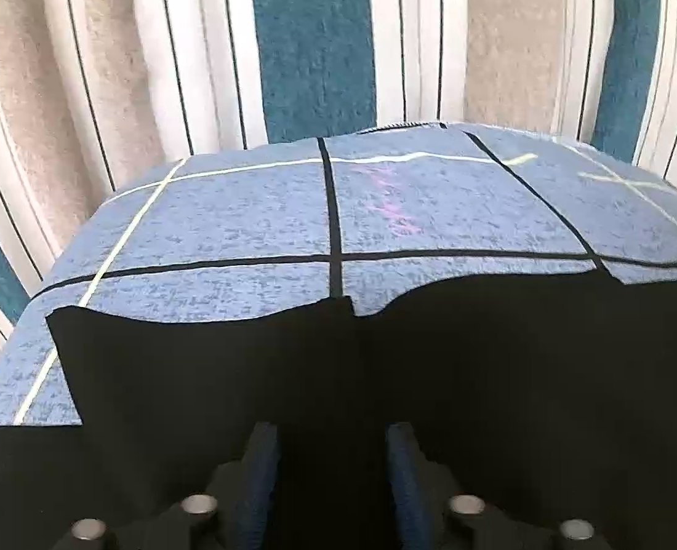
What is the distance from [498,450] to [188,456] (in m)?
0.110

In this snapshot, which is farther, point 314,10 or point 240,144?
point 240,144

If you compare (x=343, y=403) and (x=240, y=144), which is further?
(x=240, y=144)

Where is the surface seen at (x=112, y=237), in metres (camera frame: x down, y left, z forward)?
(-0.037, 0.186, 0.274)

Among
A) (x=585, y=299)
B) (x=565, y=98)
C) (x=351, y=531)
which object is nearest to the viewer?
(x=351, y=531)

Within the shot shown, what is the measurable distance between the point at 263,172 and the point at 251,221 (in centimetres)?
9.1

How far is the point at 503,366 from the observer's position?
13.9 cm

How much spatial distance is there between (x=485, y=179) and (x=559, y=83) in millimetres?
268

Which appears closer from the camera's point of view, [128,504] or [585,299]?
[128,504]

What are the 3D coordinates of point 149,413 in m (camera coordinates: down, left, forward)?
(0.051, 0.073, 0.125)

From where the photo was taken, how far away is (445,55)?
1.438 ft

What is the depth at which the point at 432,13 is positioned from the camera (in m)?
0.393

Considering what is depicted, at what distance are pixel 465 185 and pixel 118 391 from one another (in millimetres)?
281

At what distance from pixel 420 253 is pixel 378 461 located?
0.133 m

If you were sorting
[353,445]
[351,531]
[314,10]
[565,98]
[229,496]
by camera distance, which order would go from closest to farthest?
1. [229,496]
2. [351,531]
3. [353,445]
4. [314,10]
5. [565,98]

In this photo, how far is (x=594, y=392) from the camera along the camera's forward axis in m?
0.125

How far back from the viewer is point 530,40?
0.359m

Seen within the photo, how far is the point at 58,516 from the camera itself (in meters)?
0.092

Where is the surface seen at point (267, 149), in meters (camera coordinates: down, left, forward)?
(-0.139, 0.076, 0.391)

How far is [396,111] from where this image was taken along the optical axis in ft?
1.495

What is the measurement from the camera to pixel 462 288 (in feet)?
0.568

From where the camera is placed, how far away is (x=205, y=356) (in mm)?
148

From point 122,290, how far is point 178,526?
0.638 ft
